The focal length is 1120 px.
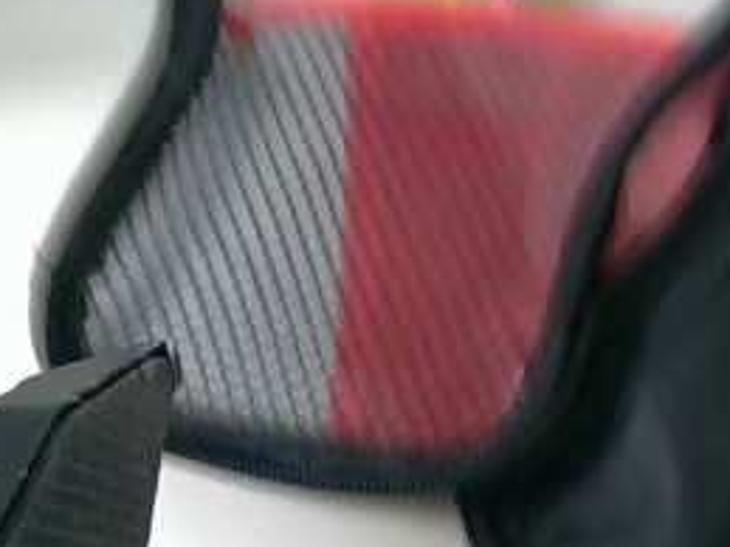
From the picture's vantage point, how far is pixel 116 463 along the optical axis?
90 millimetres

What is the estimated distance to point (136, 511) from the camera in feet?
0.31

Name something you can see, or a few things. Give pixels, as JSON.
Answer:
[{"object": "case", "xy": [463, 207]}]

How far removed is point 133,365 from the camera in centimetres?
9.7

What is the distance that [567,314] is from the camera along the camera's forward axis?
208 mm
